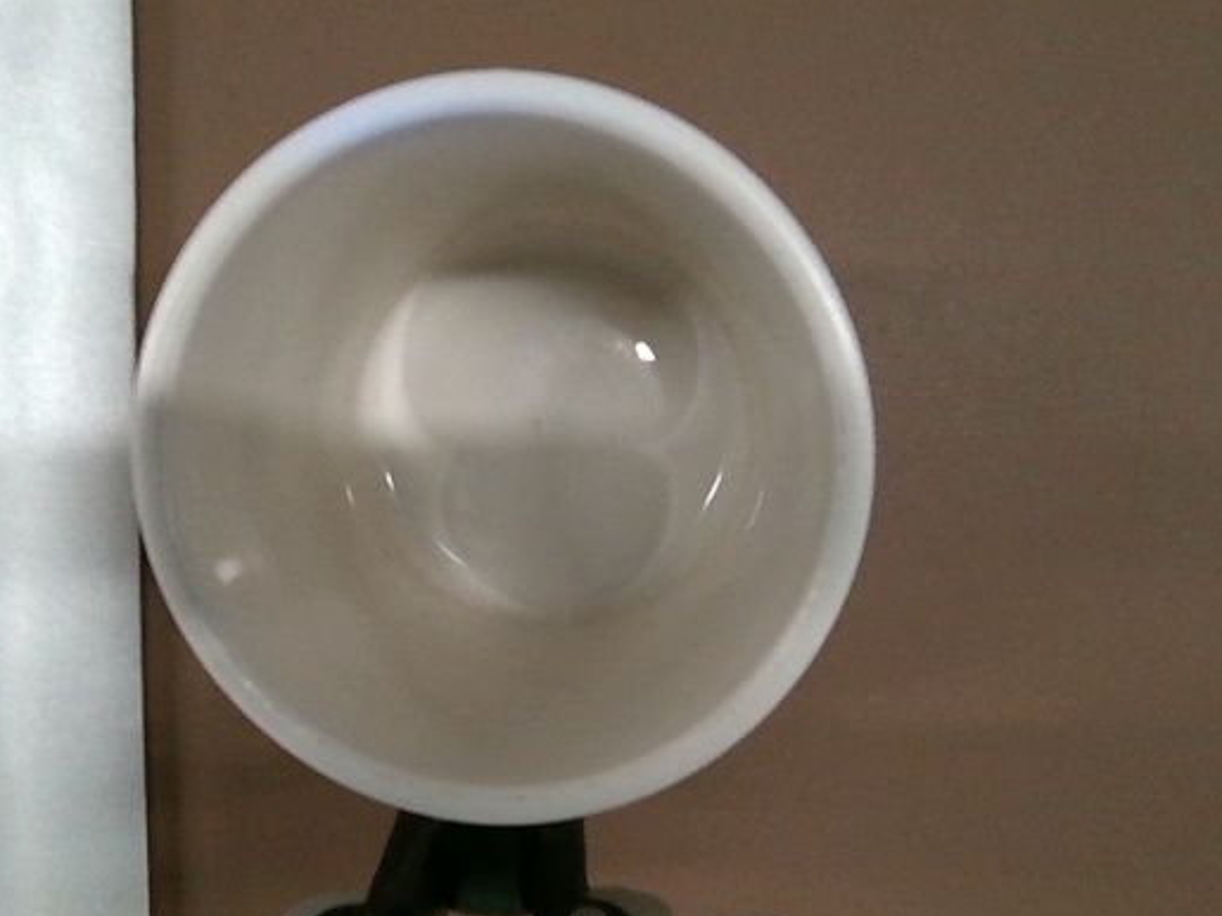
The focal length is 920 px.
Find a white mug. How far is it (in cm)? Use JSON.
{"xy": [506, 414], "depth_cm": 19.7}
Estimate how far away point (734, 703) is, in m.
0.132
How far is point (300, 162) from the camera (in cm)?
12.1
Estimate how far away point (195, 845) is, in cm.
22.3
